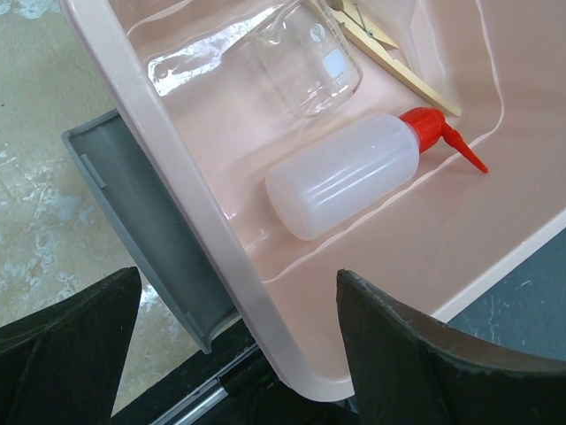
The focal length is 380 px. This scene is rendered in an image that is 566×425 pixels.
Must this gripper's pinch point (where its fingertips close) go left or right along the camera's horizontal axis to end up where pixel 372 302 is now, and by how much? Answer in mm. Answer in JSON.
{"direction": "right", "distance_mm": 42}

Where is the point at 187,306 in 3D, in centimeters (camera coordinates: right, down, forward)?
(-4.0, 3.9, 15.4)

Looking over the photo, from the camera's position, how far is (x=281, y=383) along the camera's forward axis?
1.055 feet

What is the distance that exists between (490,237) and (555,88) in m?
0.147

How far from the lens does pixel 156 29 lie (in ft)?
0.804

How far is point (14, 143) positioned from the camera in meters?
0.223

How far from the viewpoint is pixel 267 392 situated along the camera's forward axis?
315mm

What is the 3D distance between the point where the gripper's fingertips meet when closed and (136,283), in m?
0.038

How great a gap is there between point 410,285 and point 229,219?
139 mm

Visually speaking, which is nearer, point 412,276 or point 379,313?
point 379,313

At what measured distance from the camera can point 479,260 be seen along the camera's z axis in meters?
0.213

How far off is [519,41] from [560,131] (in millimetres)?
76

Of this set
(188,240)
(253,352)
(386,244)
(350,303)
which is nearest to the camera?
(350,303)

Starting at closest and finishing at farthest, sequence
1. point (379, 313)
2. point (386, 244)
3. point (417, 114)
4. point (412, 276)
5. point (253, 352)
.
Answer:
point (379, 313) < point (412, 276) < point (386, 244) < point (417, 114) < point (253, 352)

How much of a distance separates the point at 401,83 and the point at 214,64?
160mm

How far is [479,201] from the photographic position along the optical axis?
258 millimetres

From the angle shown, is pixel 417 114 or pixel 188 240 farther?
pixel 417 114

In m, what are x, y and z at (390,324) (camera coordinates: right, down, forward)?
(0.025, 0.026, 0.092)

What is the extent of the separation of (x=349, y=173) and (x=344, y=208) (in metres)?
0.024

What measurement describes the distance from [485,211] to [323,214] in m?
0.101

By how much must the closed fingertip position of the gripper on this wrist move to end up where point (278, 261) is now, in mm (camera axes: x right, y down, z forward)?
(14, 11, 136)

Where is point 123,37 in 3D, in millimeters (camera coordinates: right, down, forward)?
(-49, -53, 112)

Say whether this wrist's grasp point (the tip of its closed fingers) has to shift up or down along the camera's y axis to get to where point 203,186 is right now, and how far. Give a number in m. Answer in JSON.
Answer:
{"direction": "up", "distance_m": 0.034}

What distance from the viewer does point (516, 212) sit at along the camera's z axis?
0.766 ft

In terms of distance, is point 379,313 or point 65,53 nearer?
point 379,313

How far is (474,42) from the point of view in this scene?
0.324 meters

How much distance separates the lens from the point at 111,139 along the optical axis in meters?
0.133
